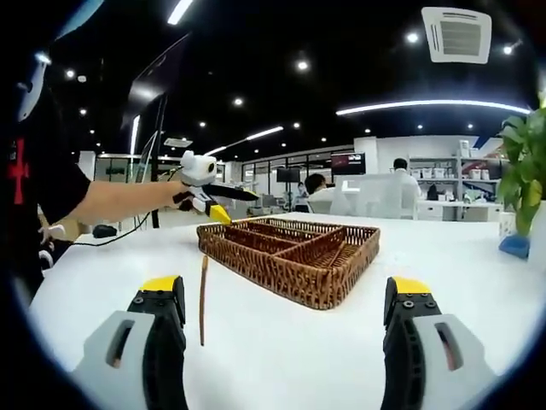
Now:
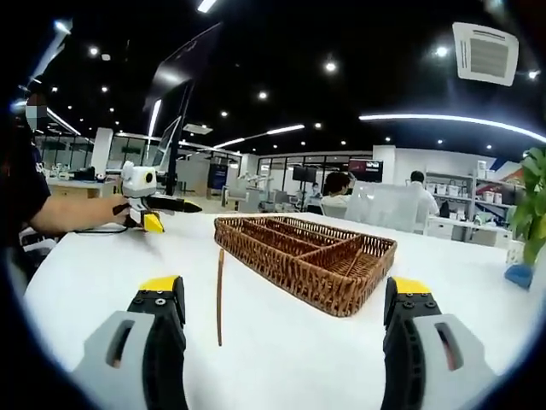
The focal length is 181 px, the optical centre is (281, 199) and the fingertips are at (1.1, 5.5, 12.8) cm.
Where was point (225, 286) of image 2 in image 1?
[208, 290]
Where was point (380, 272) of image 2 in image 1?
[363, 261]
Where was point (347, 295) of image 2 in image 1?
[326, 287]
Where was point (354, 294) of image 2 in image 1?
[333, 285]
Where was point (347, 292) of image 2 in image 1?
[325, 284]
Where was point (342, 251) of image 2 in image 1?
[324, 245]
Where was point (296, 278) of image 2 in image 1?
[275, 276]
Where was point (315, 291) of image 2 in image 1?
[294, 286]
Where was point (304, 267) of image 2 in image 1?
[280, 264]
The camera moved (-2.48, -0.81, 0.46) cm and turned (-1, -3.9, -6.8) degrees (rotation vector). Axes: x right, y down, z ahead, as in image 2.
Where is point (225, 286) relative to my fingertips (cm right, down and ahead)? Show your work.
In image 1: (208, 290)
Lens distortion: too large to triangulate
Depth by eye ≈ 22.2 cm
Right of the camera ≈ -7.9 cm
Down from the camera ≈ 12.2 cm
From the fingertips = (right, down, depth) - fingertips = (-7.9, 12.2, 22.2) - (1.1, 5.5, 12.8) = (-9.0, 6.7, 9.4) cm
Would the fingertips close on that exact spot? no
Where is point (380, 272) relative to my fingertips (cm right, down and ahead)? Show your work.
In image 1: (363, 261)
Lens distortion: too large to triangulate
Depth by eye ≈ 22.8 cm
Right of the camera ≈ 14.9 cm
Down from the camera ≈ 11.2 cm
From the fingertips = (right, down, depth) - fingertips = (14.9, 11.2, 22.8) - (1.1, 5.5, 12.8) = (13.8, 5.7, 10.0) cm
Would the fingertips close on that exact spot? no
